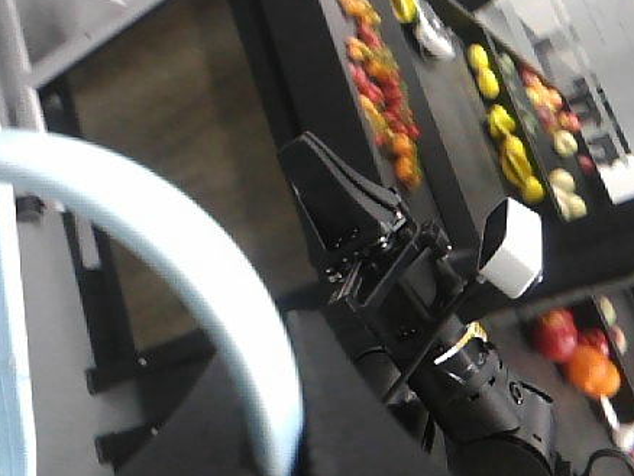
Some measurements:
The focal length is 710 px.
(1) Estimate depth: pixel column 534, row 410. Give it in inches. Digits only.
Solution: 18.6
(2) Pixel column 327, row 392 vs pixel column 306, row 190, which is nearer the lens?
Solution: pixel column 327, row 392
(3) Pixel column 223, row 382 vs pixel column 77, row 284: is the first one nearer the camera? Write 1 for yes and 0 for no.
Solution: 1
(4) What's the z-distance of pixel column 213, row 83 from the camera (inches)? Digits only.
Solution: 55.5
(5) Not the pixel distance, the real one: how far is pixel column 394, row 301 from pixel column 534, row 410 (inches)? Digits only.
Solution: 5.2
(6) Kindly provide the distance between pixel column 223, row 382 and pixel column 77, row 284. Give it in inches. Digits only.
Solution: 57.7
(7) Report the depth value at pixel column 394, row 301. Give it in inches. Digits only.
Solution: 16.3
